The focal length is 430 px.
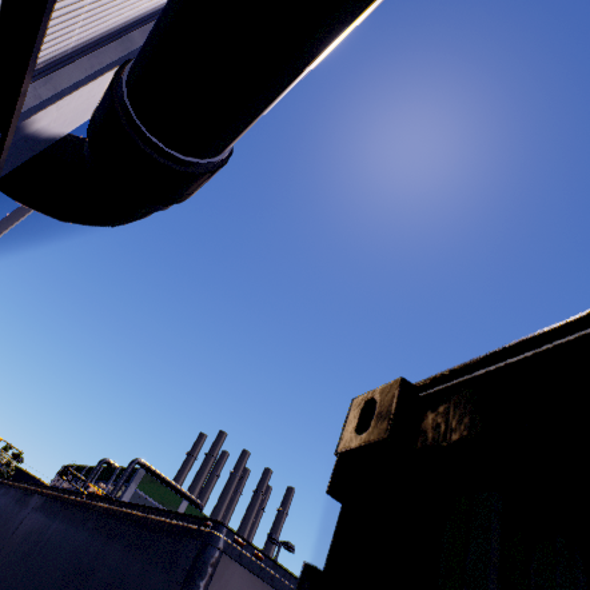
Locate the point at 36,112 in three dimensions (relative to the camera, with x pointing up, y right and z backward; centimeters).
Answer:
(157, -222, -339)

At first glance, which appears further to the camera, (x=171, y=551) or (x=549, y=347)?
(x=171, y=551)

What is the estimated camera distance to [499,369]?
0.71 metres

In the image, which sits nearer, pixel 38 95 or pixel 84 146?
pixel 38 95

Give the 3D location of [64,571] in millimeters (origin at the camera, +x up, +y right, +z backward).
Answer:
(-4051, -3423, -6442)

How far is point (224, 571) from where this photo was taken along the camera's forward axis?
4566mm

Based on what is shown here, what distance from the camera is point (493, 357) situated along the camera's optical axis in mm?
713

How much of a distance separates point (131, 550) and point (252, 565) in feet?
5.96

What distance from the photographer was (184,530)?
16.4ft

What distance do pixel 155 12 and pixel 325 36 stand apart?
293cm

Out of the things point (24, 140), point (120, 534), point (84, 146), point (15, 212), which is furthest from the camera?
point (15, 212)

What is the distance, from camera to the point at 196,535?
4.77 meters

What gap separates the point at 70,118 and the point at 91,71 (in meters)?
0.60

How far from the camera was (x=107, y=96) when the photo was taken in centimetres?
329

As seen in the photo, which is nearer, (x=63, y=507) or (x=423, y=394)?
(x=423, y=394)

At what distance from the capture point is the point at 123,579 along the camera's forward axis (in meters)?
5.21

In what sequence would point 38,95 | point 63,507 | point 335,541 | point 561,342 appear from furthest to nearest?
1. point 63,507
2. point 38,95
3. point 335,541
4. point 561,342

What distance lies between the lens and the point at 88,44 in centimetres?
365

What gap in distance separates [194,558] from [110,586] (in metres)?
1.62

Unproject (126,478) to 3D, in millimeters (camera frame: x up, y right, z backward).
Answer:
(-24609, -23140, -58779)

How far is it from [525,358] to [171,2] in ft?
10.0

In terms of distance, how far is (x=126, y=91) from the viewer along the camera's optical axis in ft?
10.5

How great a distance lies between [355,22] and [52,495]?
10.7 meters
